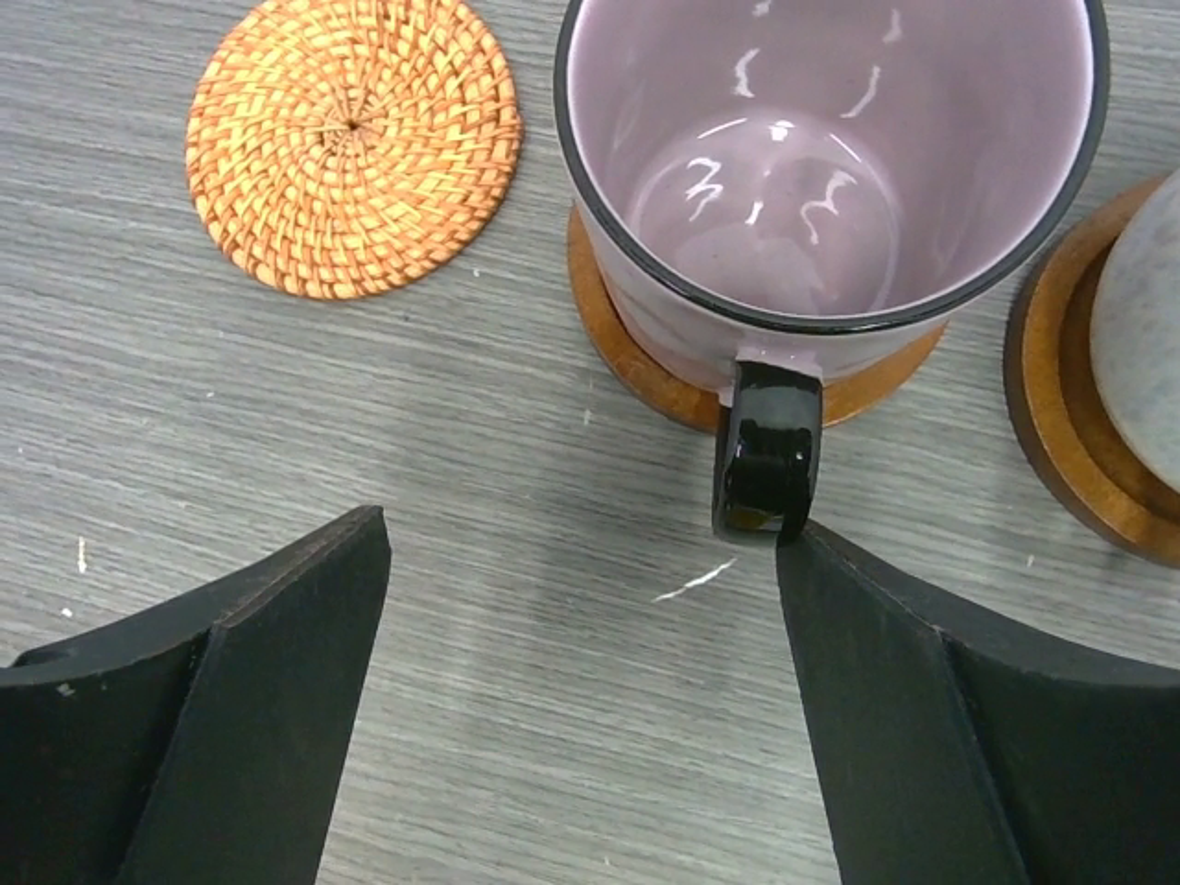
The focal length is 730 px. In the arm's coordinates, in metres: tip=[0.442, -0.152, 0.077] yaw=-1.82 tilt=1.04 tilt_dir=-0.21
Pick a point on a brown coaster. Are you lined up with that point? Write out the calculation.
Brown coaster: at (1079, 456)
Where the gripper would land if lowered vertically: (594, 536)
Offset right in the picture ≈ 0.127 m
Offset up in the picture ≈ 0.021 m
Picture right, in the arm's axes = (cos(yaw), sin(yaw)) = (cos(-1.82), sin(-1.82)) = (-0.247, -0.969)
Picture up, in the arm's axes = (-sin(yaw), cos(yaw)) = (0.969, -0.247)
Move = offset right × picture right + offset up × picture up = 0.127 × (-0.247, -0.969) + 0.021 × (0.969, -0.247) = (-0.011, -0.128) m
Target = tip + move = (0.442, -0.152) + (-0.011, -0.128) = (0.431, -0.280) m
Length of the move = √((-0.011)² + (-0.128)²) = 0.128 m
Lined up (within 0.02 m)? 0.128 ≥ 0.02, so no
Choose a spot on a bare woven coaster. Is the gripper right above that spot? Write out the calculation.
Bare woven coaster: at (354, 139)
Where the gripper would land if lowered vertically: (594, 536)
Offset right in the picture ≈ -0.075 m
Offset up in the picture ≈ 0.119 m
Picture right, in the arm's axes = (cos(yaw), sin(yaw)) = (cos(-1.82), sin(-1.82)) = (-0.247, -0.969)
Picture up, in the arm's axes = (-sin(yaw), cos(yaw)) = (0.969, -0.247)
Move = offset right × picture right + offset up × picture up = -0.075 × (-0.247, -0.969) + 0.119 × (0.969, -0.247) = (0.134, 0.043) m
Target = tip + move = (0.442, -0.152) + (0.134, 0.043) = (0.576, -0.109) m
Length of the move = √(0.134² + 0.043²) = 0.141 m
Lined up (within 0.02 m)? 0.141 ≥ 0.02, so no
